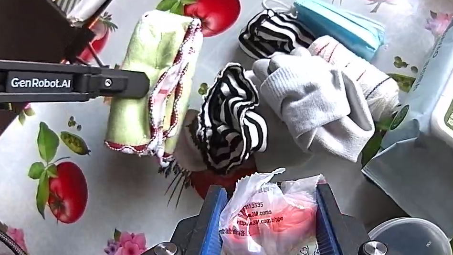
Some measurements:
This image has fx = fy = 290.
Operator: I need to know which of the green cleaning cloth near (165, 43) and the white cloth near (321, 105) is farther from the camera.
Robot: the green cleaning cloth
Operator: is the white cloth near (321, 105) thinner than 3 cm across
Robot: nope
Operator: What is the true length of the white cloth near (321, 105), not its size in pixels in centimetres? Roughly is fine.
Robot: 9 cm
